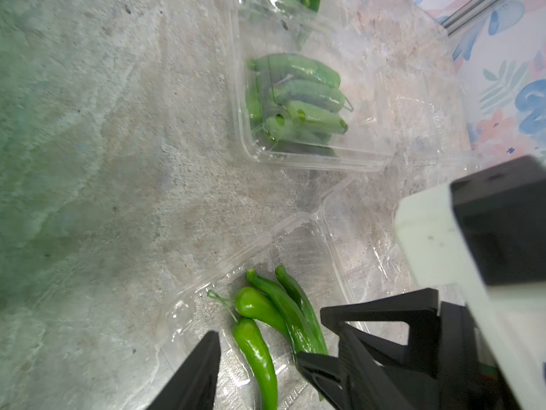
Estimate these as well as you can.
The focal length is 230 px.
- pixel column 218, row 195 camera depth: 8.1 in.
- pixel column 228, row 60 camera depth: 9.1 in.
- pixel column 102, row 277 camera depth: 6.1 in.
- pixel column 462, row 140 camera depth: 20.1 in.
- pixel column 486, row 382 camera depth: 3.6 in.
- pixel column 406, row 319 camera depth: 5.3 in.
